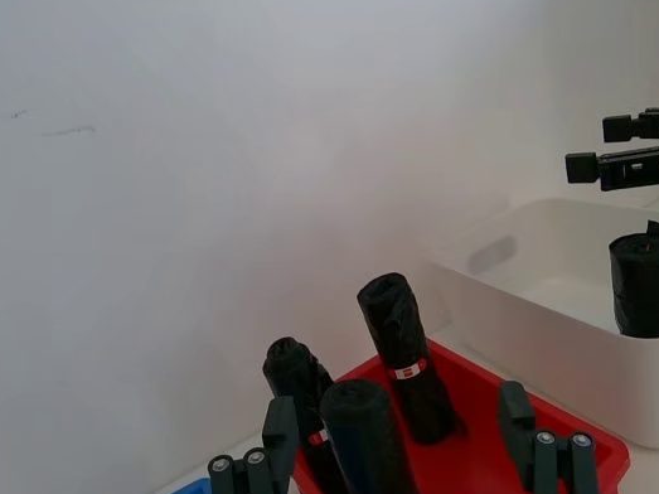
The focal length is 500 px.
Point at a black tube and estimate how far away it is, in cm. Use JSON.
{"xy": [358, 416], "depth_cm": 27.3}
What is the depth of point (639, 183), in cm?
29.7
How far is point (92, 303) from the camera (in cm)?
44.2
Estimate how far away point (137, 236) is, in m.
0.453
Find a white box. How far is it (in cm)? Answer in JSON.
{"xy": [523, 281], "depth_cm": 62.8}
